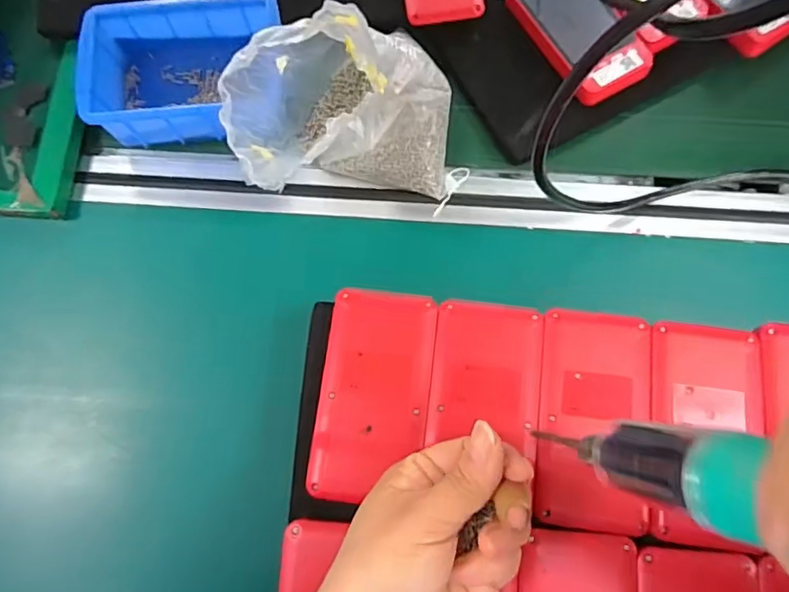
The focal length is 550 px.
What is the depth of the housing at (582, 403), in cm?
30.8
